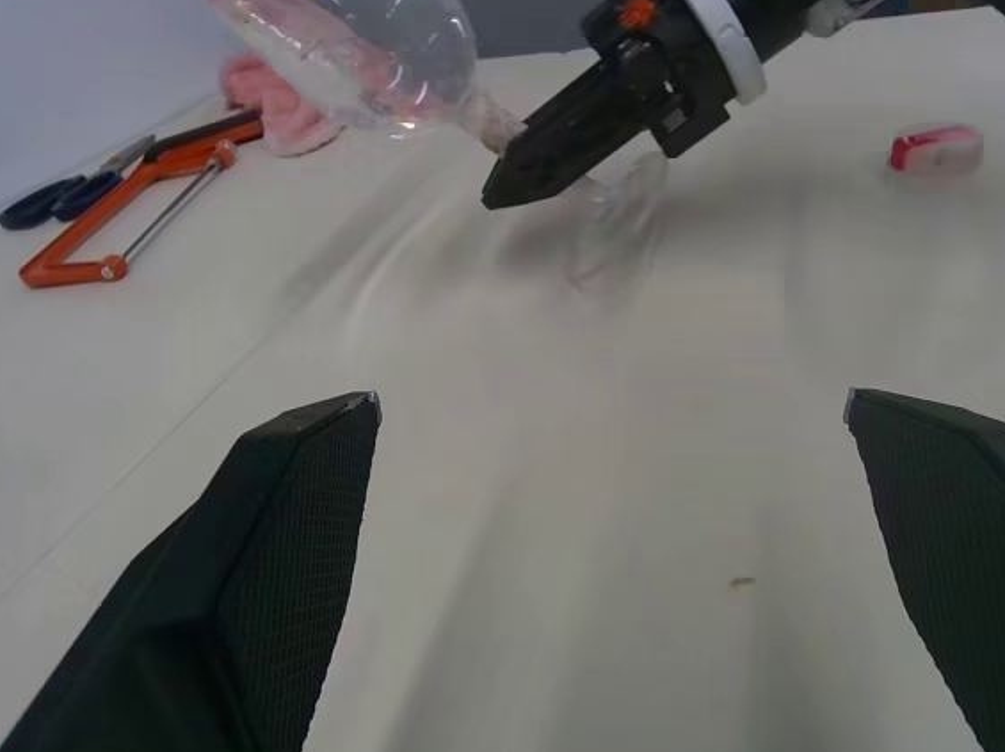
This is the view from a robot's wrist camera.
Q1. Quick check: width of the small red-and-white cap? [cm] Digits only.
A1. 2.3

